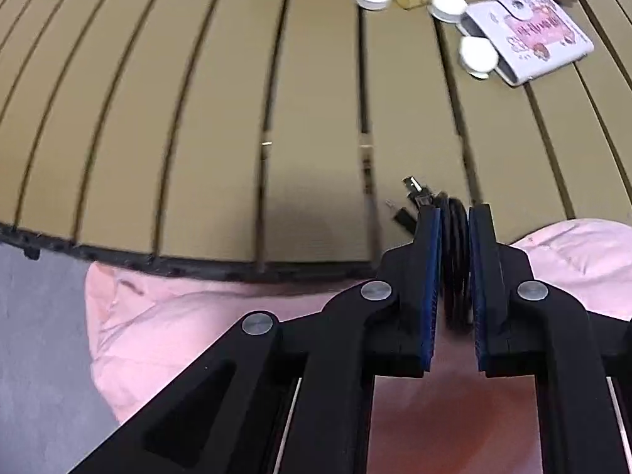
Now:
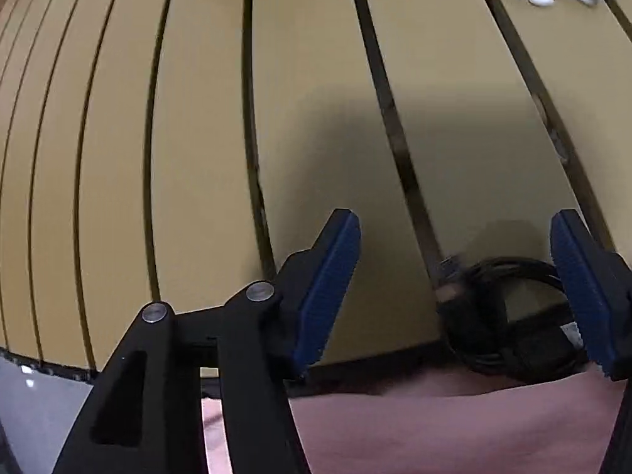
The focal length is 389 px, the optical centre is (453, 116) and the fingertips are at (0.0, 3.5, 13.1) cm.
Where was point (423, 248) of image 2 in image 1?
[366, 210]
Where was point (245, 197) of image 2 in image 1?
[253, 155]
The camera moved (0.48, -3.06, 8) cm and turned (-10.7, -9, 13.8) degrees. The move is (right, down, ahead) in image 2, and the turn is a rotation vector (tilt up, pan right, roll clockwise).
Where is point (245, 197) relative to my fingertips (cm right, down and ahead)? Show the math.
Match in image 1: (253, 155)
Lens distortion: large, but it mostly cancels out here
Without the rotation = (253, 155) rotated by (10.7, 9, -13.8) degrees = (332, 119)
Shift in x = 332 - 245 = 87 px
Pixels from centre = 332 - 453 = -121 px
Depth = (focal length * move right - pixels from centre * move ahead) / shift = (389 * 0.48 - (-121) * 8) / 87 = (186.72 - (-968)) / 87 = 1154.72 / 87 = 13.3 cm
Right of the camera: about -8.1 cm
Down from the camera: about 3.1 cm
From the fingertips = (right, down, depth) - fingertips = (-8.1, 3.1, 13.3) - (0.0, 3.5, 13.1) = (-8.1, -0.4, 0.2) cm
Between the fingers? no
